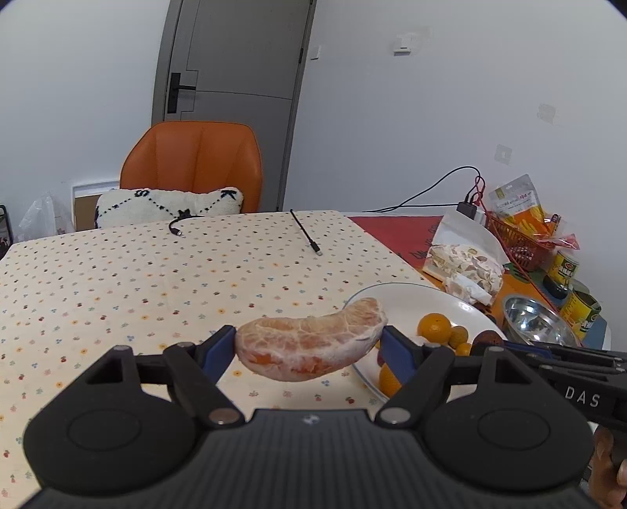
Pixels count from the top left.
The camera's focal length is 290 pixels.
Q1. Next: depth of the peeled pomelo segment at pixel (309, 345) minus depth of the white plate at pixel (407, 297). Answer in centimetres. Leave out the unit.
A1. -21.6

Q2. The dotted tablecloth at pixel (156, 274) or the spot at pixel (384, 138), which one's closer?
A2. dotted tablecloth at pixel (156, 274)

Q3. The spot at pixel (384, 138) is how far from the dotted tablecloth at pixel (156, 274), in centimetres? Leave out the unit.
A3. 106.5

